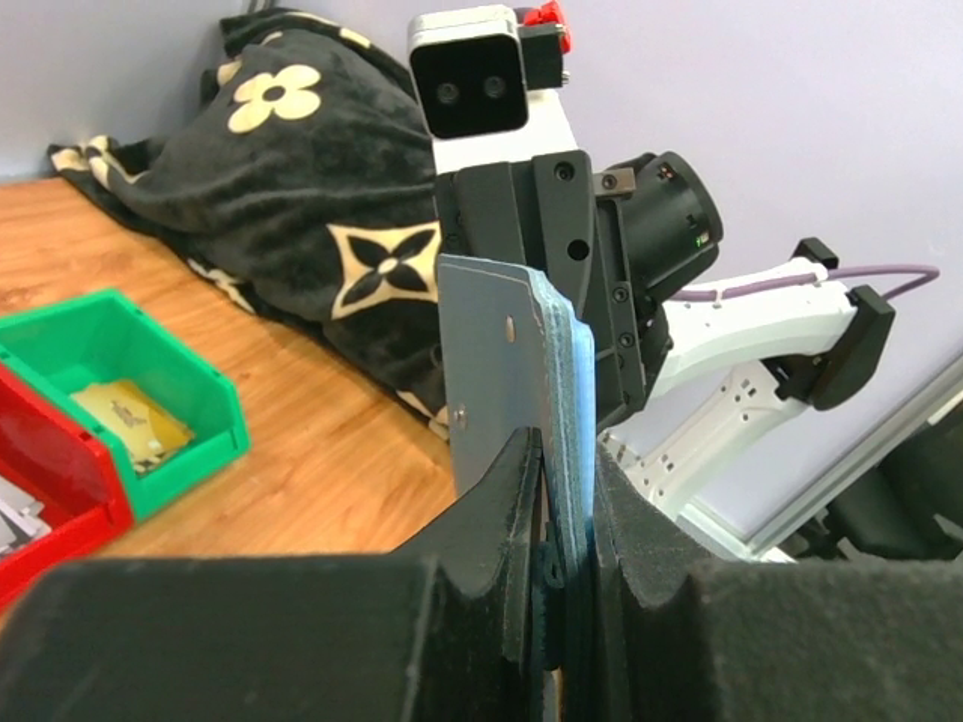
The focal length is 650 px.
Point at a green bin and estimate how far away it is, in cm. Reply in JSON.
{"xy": [82, 342], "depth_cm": 56.3}
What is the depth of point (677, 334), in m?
0.411
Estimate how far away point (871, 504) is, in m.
2.362
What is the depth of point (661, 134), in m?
0.806
